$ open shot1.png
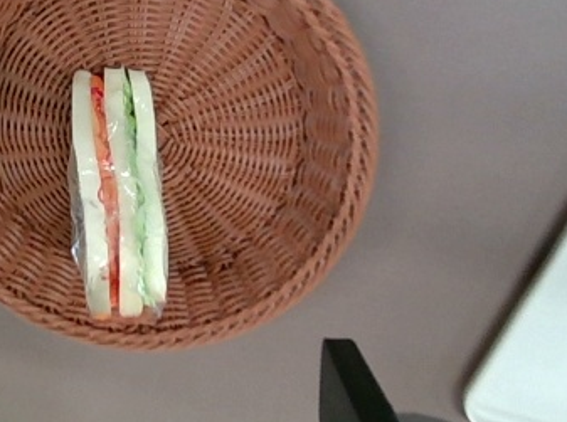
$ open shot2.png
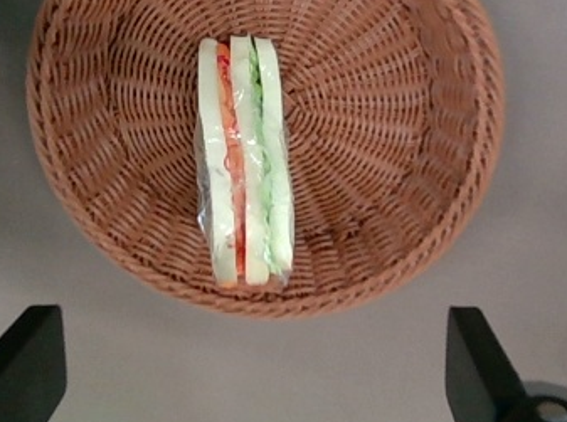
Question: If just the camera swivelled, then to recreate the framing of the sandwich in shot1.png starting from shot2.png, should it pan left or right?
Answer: Right

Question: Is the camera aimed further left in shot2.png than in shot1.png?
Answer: Yes

